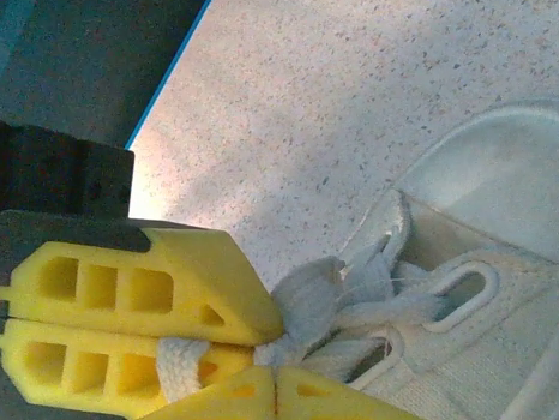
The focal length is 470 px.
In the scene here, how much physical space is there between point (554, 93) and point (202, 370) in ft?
0.564

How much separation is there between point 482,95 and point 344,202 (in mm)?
86

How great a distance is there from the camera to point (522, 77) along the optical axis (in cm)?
20.1

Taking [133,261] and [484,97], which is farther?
[484,97]

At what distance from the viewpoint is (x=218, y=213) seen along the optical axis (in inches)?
14.31

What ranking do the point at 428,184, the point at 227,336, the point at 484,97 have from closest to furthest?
the point at 227,336 → the point at 428,184 → the point at 484,97

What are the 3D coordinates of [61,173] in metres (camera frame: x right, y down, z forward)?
(-0.072, -0.012, 0.153)

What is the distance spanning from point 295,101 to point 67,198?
0.213 meters

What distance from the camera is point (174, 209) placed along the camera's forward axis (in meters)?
0.431

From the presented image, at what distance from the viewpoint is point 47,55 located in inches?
23.43

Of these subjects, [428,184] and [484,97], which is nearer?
[428,184]

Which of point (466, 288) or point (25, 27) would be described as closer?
point (466, 288)

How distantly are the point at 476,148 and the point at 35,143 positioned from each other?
0.447 feet

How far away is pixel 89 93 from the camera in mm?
637

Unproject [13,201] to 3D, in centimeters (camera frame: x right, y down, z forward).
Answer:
(-8.2, -0.3, 14.2)

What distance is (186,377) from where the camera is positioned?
0.104 metres

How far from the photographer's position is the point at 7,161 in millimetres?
142

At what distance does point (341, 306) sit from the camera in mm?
144

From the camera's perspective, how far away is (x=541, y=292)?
118 millimetres

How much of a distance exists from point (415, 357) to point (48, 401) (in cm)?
9.5

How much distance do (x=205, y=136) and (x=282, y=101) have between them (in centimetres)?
11.3

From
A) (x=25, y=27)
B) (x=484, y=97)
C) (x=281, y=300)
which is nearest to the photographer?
(x=281, y=300)

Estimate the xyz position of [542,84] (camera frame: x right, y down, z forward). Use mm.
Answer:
(107, -51, 193)
